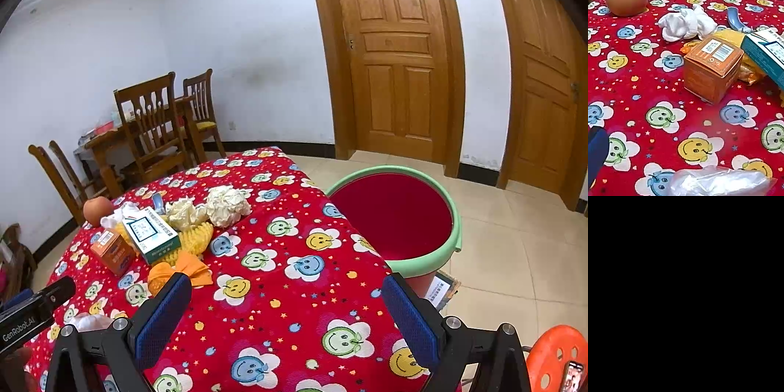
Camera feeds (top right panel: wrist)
**What's the distance between the orange box @ (711, 70) and the spot at (641, 59)? Roughly is fine. Tell me briefly.**
I'd say 0.12 metres.

**Tell me how much more distant the spot at (774, 17) is than the red smiley tablecloth @ (642, 85). Roughly is fine. Tell me briefly.**
Something like 0.12 metres.

**Between the white tissue @ (688, 23) and the red smiley tablecloth @ (642, 85), what's the distance? Roughly is fine. Tell me briefly.**
They're about 0.11 metres apart.

**Please tell me the depth of the white tissue @ (688, 23) as seen from the camera. Roughly is fine. Tell me briefly.**
It's about 0.29 metres away.

